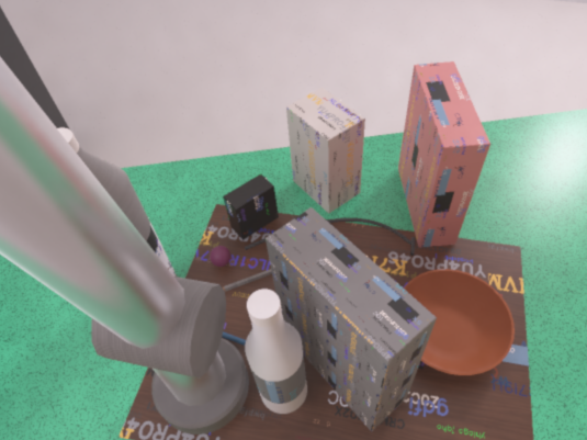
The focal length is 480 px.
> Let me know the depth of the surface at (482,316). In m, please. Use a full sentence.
Along the camera's viewing axis, the surface at (482,316) is 0.651 metres out.
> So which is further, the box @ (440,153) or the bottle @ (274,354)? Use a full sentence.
Given the box @ (440,153) and the bottle @ (274,354), the farther one from the lens is the box.
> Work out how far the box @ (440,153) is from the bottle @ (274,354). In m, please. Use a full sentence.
The distance of the box @ (440,153) from the bottle @ (274,354) is about 0.312 metres.
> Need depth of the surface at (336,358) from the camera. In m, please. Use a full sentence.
The camera is separated from the surface at (336,358) by 0.525 metres.
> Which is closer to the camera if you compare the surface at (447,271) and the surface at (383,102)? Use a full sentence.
Of the surface at (447,271) and the surface at (383,102), the lower depth value goes to the surface at (447,271).
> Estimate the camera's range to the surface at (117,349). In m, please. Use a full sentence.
Along the camera's viewing axis, the surface at (117,349) is 0.443 metres out.
